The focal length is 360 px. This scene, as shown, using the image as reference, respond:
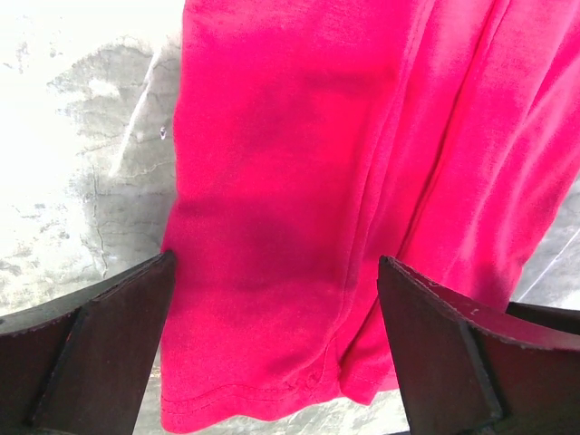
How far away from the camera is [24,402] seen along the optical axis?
6.7 cm

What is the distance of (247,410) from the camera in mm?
195

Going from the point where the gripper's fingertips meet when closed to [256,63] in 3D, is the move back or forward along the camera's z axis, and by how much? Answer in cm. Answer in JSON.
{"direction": "back", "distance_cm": 2.6}

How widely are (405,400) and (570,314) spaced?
137 millimetres

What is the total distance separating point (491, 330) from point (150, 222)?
0.122 meters

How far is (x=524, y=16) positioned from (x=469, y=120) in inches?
1.62

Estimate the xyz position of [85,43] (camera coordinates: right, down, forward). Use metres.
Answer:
(-0.065, -0.056, 0.111)

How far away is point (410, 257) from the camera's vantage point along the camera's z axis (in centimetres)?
17.7

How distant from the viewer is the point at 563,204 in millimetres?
209

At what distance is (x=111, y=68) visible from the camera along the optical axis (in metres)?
0.116

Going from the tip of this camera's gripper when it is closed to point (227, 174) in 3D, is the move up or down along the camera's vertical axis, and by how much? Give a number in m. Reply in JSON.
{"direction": "up", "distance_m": 0.035}

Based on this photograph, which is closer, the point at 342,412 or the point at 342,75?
the point at 342,75

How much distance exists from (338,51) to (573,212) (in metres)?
0.188

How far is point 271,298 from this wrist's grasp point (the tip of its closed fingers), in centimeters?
2.7

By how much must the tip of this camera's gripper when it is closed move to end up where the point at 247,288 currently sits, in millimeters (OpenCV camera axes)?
(-13, 14, 13)

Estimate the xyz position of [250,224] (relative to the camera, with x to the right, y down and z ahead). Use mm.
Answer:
(-16, 2, 150)

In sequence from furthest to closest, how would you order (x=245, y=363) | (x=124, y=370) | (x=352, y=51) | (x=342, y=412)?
1. (x=342, y=412)
2. (x=245, y=363)
3. (x=352, y=51)
4. (x=124, y=370)

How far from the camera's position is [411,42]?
130mm

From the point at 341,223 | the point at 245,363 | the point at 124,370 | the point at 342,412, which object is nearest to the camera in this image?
the point at 124,370

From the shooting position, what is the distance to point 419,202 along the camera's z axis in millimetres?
169

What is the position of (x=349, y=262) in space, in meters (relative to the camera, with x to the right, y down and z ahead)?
(0.029, 0.020, 0.169)

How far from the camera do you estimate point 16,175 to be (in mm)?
122

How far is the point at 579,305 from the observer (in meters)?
0.264

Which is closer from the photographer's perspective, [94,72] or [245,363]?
[94,72]

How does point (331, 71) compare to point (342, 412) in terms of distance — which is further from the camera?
point (342, 412)

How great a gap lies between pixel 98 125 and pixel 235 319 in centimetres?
10.0

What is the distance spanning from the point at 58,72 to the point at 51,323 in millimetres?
83
